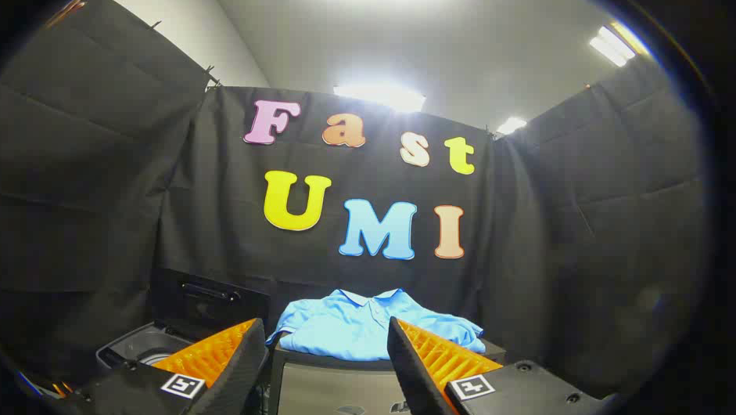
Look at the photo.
Give the depth of the spot at pixel <165, 250> relative to the camera. Report lengths in meters. Digits only. 0.875
Give the depth of the spot at pixel <265, 250> relative to the camera. Report lengths in meters. Digits only. 1.104
Give the depth of the spot at pixel <281, 224> relative to the camera. Report lengths in meters. Digits only. 1.158
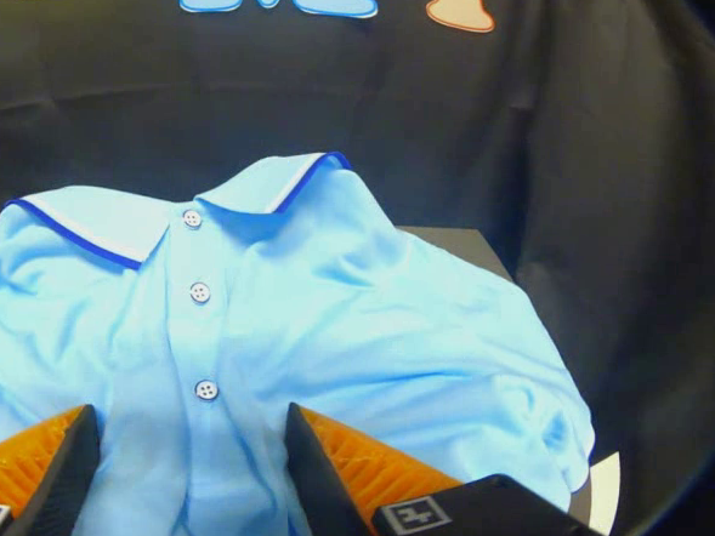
Give the depth of the light blue polo shirt seen at <216, 345> relative to the camera. Report lengths in meters. Digits only. 0.152
Give the depth of the spot at pixel <267, 329> relative to the camera. Report lengths in meters. Digits only. 0.166
Give the depth of the spot at pixel <16, 285> relative to the camera. Report lengths in meters. Digits only. 0.132
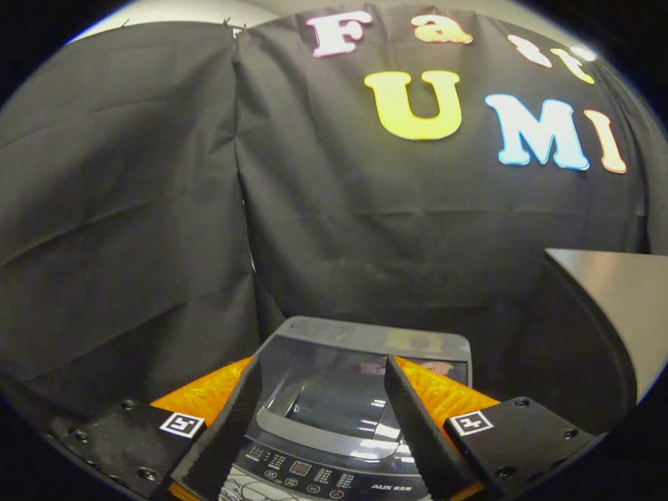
Give the depth of the spot at pixel <197, 213> relative to the camera. Report lengths in meters. Digits only. 0.693
Give the depth of the spot at pixel <330, 273> relative to the camera. Report lengths in meters. Digits only. 0.914
Give the depth of the spot at pixel <374, 316> relative to the camera. Report lengths in meters. Digits only. 0.945
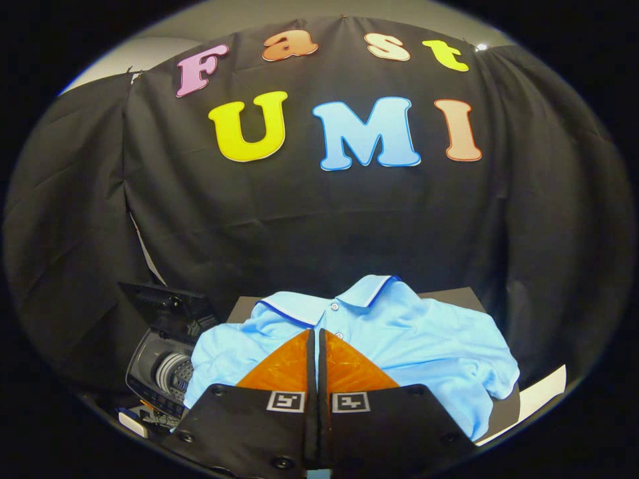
Give the depth of the dark tabletop seen at <456, 294> relative to the camera. Report lengths in meters. Digits only. 0.284
Give the depth of the spot at pixel <192, 126> relative to the camera. Report lengths in meters. Digits only. 0.673
Give the depth of the spot at pixel <245, 106> relative to the camera. Report lengths in meters. Digits only. 0.659
